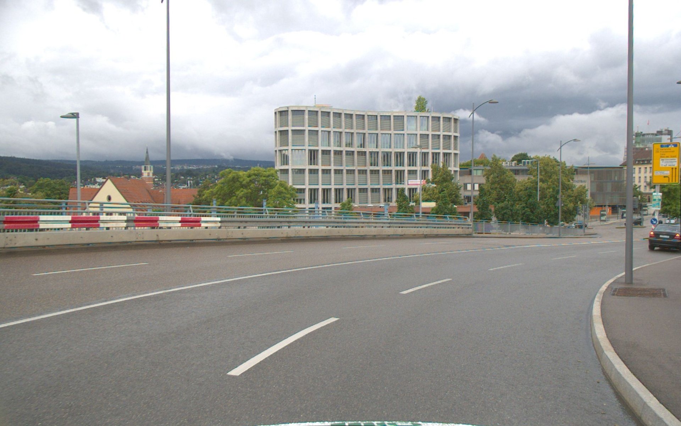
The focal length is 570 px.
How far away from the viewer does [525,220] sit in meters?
55.5

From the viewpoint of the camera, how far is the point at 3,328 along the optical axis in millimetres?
6511

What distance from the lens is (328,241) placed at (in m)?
24.9

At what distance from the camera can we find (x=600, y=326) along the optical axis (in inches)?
300

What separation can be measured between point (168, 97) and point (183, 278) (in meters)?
9.64

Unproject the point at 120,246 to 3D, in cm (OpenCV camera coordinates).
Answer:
(-653, 102, 1659)

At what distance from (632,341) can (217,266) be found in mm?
9290

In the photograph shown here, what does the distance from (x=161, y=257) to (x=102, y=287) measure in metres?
5.46

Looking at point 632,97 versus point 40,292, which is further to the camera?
point 632,97

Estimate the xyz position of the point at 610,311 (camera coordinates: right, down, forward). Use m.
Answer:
(4.15, 1.52, 8.98)

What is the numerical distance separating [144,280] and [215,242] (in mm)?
9429

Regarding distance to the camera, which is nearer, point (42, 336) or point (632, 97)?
point (42, 336)

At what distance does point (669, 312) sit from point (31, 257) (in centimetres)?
1370

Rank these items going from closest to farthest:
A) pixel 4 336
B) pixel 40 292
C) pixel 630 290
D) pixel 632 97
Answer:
1. pixel 4 336
2. pixel 40 292
3. pixel 630 290
4. pixel 632 97

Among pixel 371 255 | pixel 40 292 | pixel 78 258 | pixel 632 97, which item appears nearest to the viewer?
pixel 40 292

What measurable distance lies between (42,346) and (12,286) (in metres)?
4.42

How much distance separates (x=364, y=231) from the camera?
28272 millimetres

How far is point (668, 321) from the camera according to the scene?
7.91m

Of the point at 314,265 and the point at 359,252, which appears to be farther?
the point at 359,252

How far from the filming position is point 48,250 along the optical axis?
1461 centimetres

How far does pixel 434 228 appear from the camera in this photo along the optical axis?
112 feet

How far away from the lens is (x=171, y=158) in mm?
19397

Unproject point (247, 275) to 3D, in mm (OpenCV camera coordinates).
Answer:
(-2090, 1334, 12173)
